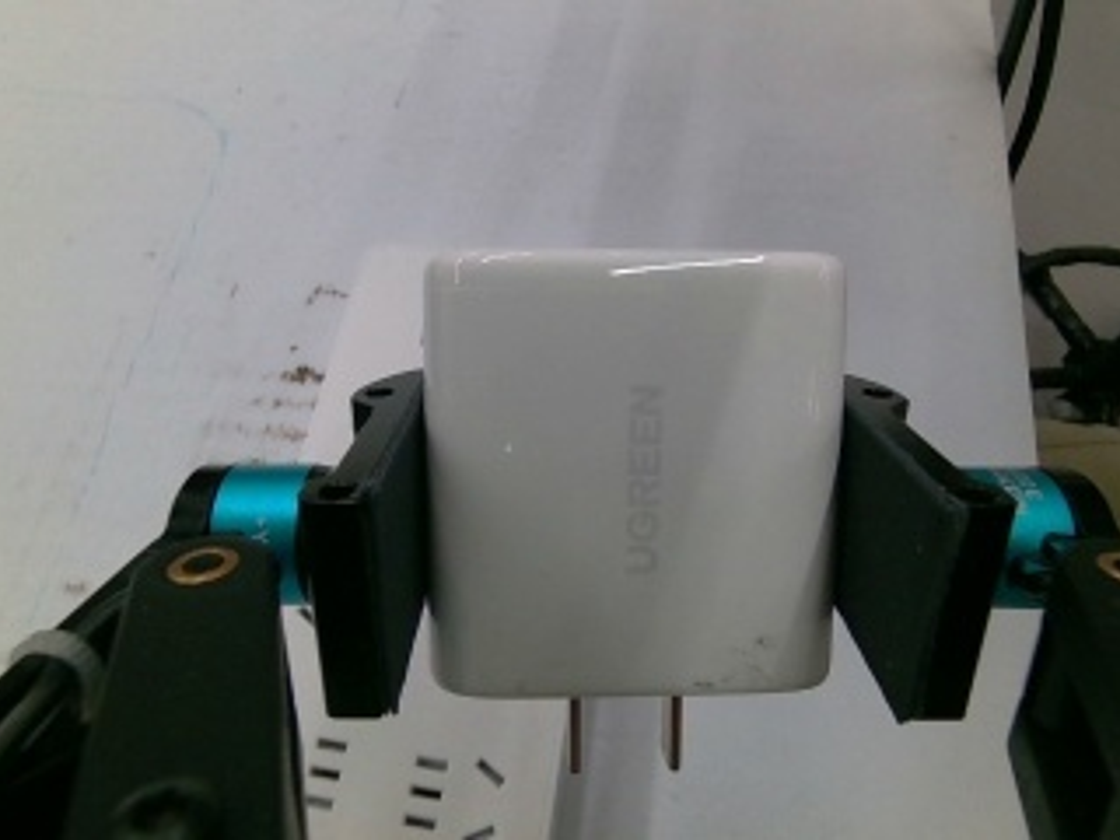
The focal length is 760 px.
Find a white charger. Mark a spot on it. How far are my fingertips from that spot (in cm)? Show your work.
Where the fingertips would meet: at (618, 470), depth ≈ 11.4 cm
White charger: at (631, 372), depth ≈ 8.9 cm
Ahead = object depth - fingertip depth = 8.9 - 11.4 = -2.5 cm
Right of the fingertips ≈ 0.0 cm
Down from the fingertips ≈ -1.3 cm
Straight-line distance = sqrt(ahead^2 + right^2 + down^2) = sqrt((-2.5)^2 + 0.0^2 + (-1.3)^2) = 2.8 cm
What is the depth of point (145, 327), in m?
0.270
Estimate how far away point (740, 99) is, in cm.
29.9
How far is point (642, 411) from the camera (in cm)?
9.0
